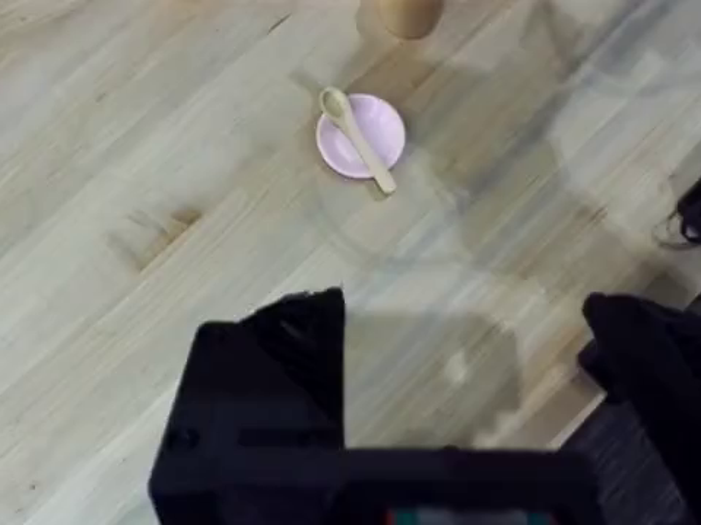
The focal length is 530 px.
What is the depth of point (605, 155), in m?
0.493
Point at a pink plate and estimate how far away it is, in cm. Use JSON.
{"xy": [377, 117], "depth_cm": 48.1}
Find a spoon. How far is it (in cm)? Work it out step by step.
Location: (332, 101)
Endpoints: (326, 89), (389, 194)
Size in the image = sqrt((389 - 326)^2 + (194 - 89)^2) = 122 px
Physical size: about 11.2 cm
Depth = focal length * physical size / size in the image = 530 * 11.2 / 122 = 48.7 cm
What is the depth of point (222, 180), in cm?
47.3
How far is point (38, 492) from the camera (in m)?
0.427
